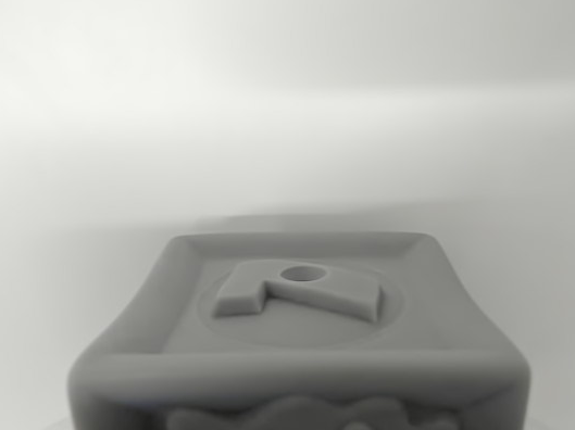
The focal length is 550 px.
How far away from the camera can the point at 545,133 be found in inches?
4.49

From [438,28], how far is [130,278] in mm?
85

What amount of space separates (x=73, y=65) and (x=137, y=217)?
3.3 centimetres

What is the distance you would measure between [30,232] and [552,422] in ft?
0.429

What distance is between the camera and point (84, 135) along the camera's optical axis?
0.391 feet

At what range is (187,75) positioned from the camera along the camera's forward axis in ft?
0.377

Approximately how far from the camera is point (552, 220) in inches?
4.68

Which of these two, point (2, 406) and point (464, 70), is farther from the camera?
point (2, 406)

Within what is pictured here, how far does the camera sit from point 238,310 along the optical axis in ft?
0.215

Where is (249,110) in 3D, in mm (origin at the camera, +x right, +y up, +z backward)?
(-8, 22, -116)

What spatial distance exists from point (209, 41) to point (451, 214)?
0.205 feet

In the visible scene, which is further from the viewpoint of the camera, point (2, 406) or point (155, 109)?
point (2, 406)

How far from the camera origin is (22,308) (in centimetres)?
13.0

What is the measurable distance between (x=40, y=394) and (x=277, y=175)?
8.0 cm

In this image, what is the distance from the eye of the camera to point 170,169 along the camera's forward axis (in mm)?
120

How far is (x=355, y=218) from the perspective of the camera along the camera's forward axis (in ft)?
0.397

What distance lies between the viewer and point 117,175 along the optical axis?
12.1cm

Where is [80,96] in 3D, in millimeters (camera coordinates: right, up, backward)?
(-42, 24, -117)

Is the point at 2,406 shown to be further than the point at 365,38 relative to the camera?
Yes

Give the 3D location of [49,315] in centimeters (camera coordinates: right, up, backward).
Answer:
(-5.5, -2.3, -13.1)
